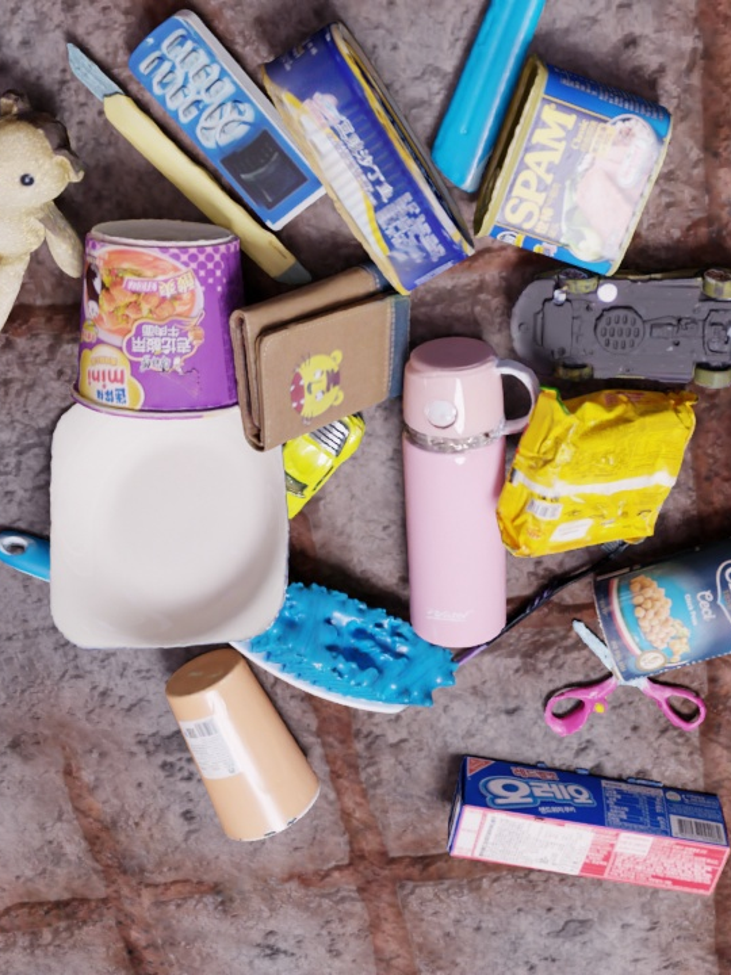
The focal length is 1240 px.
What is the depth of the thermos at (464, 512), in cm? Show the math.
Edge pixels: (472, 337), (451, 647)
Physical size across the view ~ 19.8 cm
Size in pixels = sqrt((472 - 451)**2 + (647 - 337)**2) = 311 px
Depth = focal length * physical size / size in pixels = 1240 * 19.8 / 311 = 78.9 cm
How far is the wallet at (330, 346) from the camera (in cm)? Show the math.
Edge pixels: (237, 388), (410, 325)
Physical size across the view ~ 10.8 cm
Size in pixels = sqrt((410 - 237)**2 + (388 - 325)**2) = 184 px
Depth = focal length * physical size / size in pixels = 1240 * 10.8 / 184 = 72.8 cm
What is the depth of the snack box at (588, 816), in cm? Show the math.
Edge pixels: (452, 805), (729, 848)
Physical size across the view ~ 21.2 cm
Size in pixels = sqrt((729 - 452)**2 + (848 - 805)**2) = 280 px
Depth = focal length * physical size / size in pixels = 1240 * 21.2 / 280 = 93.9 cm
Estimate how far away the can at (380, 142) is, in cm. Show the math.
Edge pixels: (295, 46), (441, 271)
Physical size across the view ~ 14.9 cm
Size in pixels = sqrt((441 - 295)**2 + (271 - 46)**2) = 268 px
Depth = focal length * physical size / size in pixels = 1240 * 14.9 / 268 = 68.9 cm
